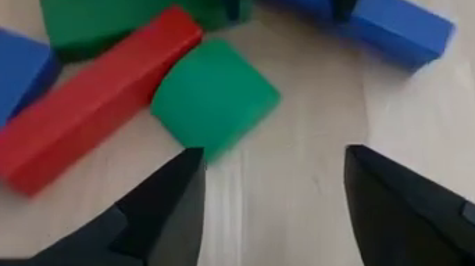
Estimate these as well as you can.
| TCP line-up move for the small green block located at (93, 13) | 60 millimeters to the left, 25 millimeters up |
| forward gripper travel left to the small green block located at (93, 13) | 64 millimeters |
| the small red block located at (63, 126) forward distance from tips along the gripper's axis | 23 millimeters |
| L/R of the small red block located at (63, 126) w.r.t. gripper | Left |
